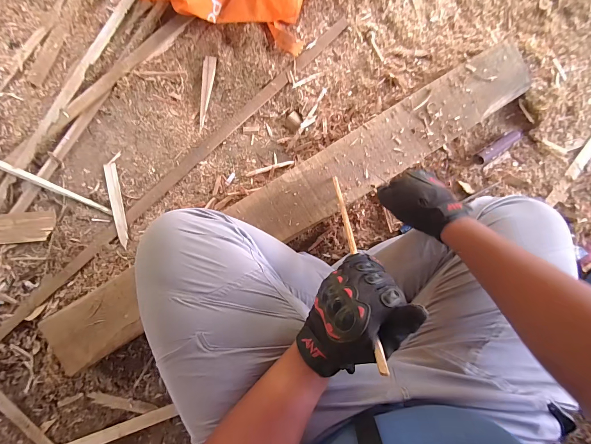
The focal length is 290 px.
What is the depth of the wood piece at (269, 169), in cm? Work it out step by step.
Opposite edges: (245, 175), (294, 161)
Physical span ≈ 11.1 cm
Span in the image = √((294 − 245)² + (175 − 161)²) = 51 px
Depth = focal length × physical span ÷ span in the image = 290 × 11.1 ÷ 51 = 63.1 cm
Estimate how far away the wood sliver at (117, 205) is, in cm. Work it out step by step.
Opposite edges: (109, 162), (125, 249)
Physical span ≈ 18.1 cm
Span in the image = √((125 − 109)² + (249 − 162)²) = 88 px
Depth = focal length × physical span ÷ span in the image = 290 × 18.1 ÷ 88 = 59.6 cm
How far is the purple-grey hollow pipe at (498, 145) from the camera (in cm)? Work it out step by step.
Opposite edges: (475, 162), (522, 131)
Physical span ≈ 12.0 cm
Span in the image = √((522 − 475)² + (162 − 131)²) = 56 px
Depth = focal length × physical span ÷ span in the image = 290 × 12.0 ÷ 56 = 62.1 cm
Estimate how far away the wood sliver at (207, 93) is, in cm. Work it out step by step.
Opposite edges: (210, 56), (201, 132)
Physical span ≈ 16.7 cm
Span in the image = √((210 − 201)² + (132 − 56)²) = 77 px
Depth = focal length × physical span ÷ span in the image = 290 × 16.7 ÷ 77 = 62.9 cm
